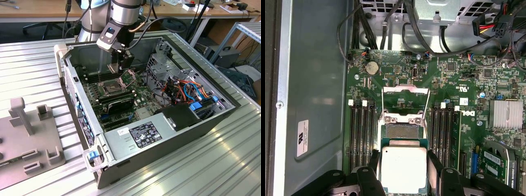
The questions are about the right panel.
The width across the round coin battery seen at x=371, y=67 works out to 21mm.
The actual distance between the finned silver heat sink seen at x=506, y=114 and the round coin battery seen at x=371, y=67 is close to 215mm.
